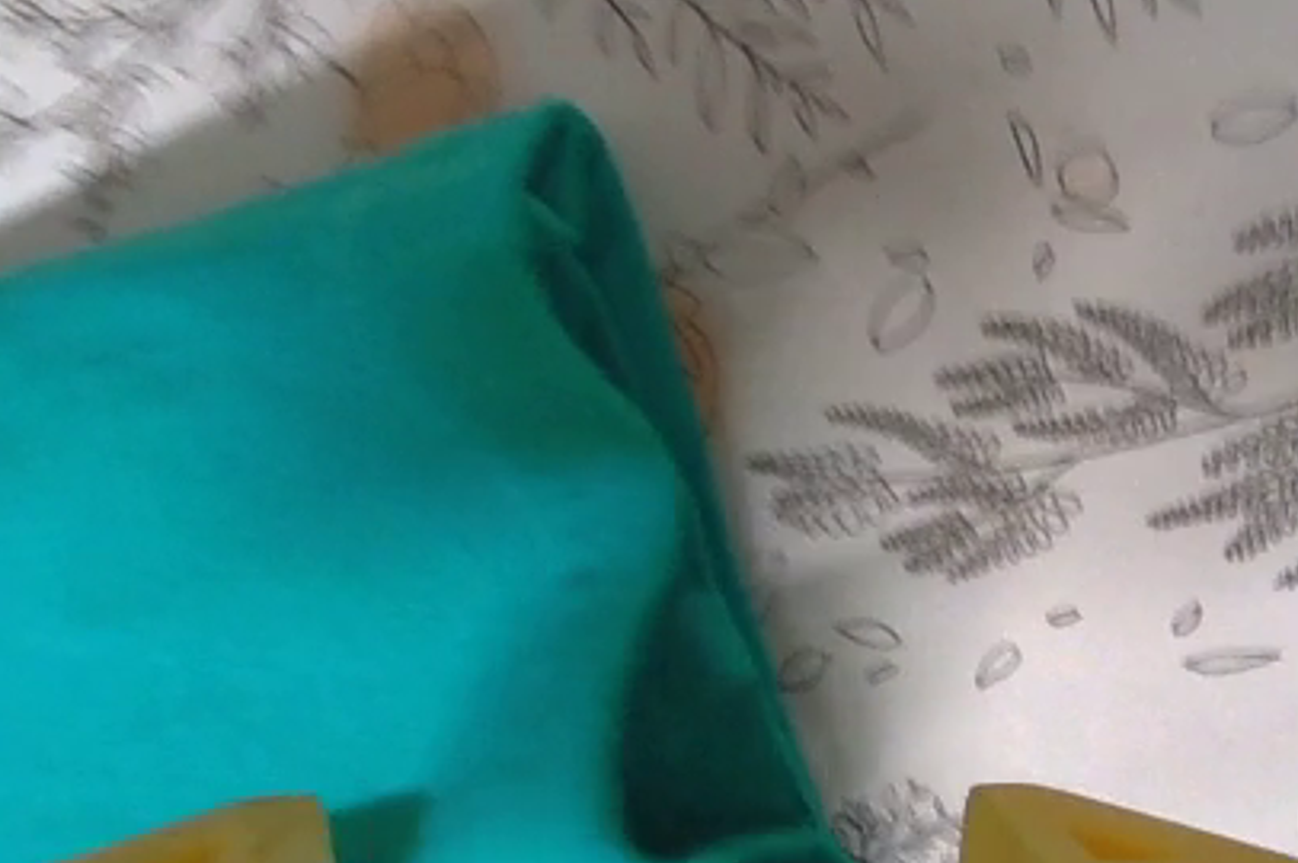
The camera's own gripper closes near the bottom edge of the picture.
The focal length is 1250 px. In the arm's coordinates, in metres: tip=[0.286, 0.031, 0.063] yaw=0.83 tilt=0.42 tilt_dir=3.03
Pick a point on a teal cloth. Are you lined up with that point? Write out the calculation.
Teal cloth: pixel (314, 493)
Spot straight below the gripper: (737, 675)
Offset right in the image ≈ -0.042 m
Offset up in the image ≈ 0.020 m
Image right, in the arm's axes = (cos(yaw), sin(yaw)) = (cos(0.83), sin(0.83)) = (0.675, 0.738)
Image up, in the arm's axes = (-sin(yaw), cos(yaw)) = (-0.738, 0.675)
Move = offset right · image right + offset up · image up = -0.042 · (0.675, 0.738) + 0.020 · (-0.738, 0.675) = (-0.043, -0.017) m
Goal = tip + move = (0.286, 0.031) + (-0.043, -0.017) = (0.243, 0.014) m
Distance to move = √((-0.043)² + (-0.017)²) = 0.046 m
Lined up (within 0.02 m)? 0.046 ≥ 0.02, so no
